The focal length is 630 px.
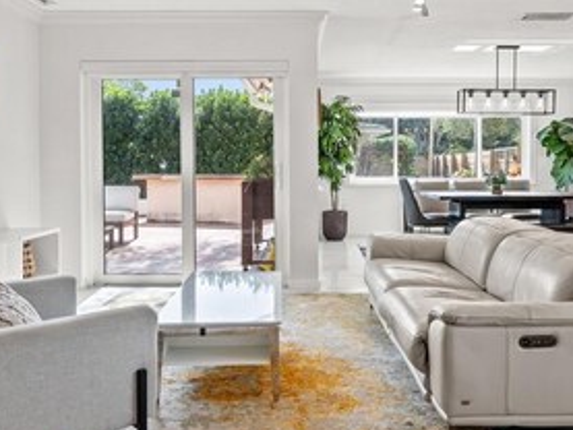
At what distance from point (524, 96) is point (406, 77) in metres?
2.29

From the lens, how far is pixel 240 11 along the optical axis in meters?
5.39

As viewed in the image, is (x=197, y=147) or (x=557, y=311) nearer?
(x=557, y=311)

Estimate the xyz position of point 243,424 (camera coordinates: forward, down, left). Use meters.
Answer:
(2.90, 0.93, 0.19)

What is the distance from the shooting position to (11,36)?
5131 millimetres

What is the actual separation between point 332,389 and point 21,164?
3478 millimetres

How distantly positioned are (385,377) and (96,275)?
11.3 feet

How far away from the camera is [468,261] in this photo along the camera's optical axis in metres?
4.08

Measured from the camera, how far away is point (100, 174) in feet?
19.4

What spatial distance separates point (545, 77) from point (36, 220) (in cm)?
745

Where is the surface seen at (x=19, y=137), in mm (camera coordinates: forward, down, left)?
(5331, -658, 2216)

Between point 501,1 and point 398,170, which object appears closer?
point 501,1

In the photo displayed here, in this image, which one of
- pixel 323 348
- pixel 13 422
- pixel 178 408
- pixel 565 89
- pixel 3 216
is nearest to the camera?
pixel 13 422

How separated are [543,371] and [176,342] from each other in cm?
173

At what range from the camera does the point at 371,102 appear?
9751 millimetres

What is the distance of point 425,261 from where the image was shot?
4579 mm

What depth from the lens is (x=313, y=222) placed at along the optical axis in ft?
18.7

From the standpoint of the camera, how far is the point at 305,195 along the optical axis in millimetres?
5658

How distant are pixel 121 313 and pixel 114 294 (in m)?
3.43

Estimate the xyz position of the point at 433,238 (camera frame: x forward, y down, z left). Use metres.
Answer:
(4.63, 0.17, -1.08)

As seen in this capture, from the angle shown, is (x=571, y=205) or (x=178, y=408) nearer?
(x=178, y=408)

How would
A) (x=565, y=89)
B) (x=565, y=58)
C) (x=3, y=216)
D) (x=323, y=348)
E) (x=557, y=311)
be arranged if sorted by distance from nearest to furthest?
1. (x=557, y=311)
2. (x=323, y=348)
3. (x=3, y=216)
4. (x=565, y=58)
5. (x=565, y=89)

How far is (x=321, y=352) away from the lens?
3894 millimetres
